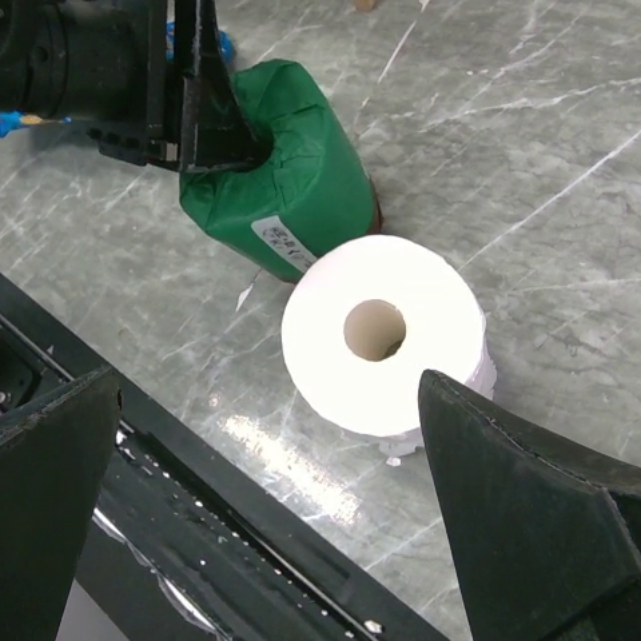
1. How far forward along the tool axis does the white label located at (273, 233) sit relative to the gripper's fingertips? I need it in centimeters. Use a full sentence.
Along the gripper's pointing direction, the white label located at (273, 233) lies ahead of the fingertips by 17 cm.
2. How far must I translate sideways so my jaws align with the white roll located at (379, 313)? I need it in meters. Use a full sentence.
In the left-right direction, the white roll located at (379, 313) is displaced from the claw by 0.06 m to the right.
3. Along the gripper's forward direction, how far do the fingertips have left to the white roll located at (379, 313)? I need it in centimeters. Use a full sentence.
Along the gripper's pointing direction, the white roll located at (379, 313) lies ahead of the fingertips by 11 cm.
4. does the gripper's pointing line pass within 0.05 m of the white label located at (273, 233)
no
